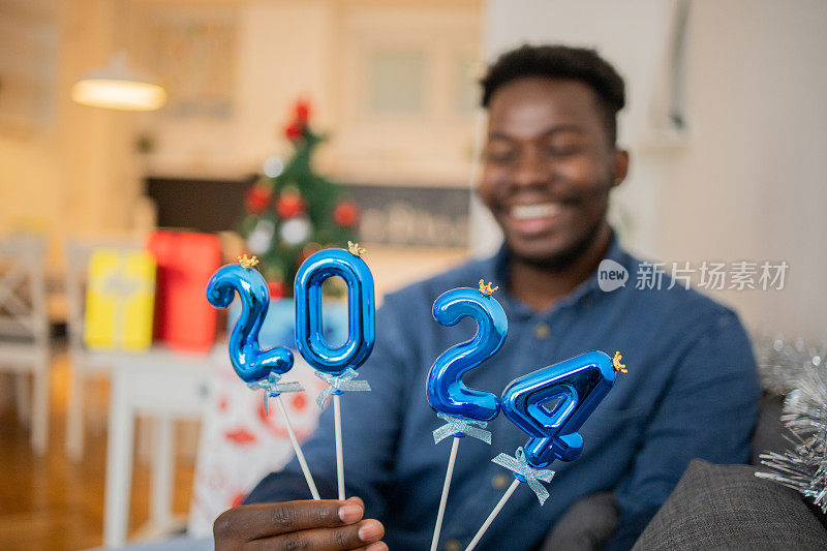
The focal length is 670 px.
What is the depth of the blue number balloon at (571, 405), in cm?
38.3
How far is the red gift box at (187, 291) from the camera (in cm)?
163.3
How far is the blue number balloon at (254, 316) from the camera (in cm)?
41.2
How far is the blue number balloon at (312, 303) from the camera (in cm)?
40.1
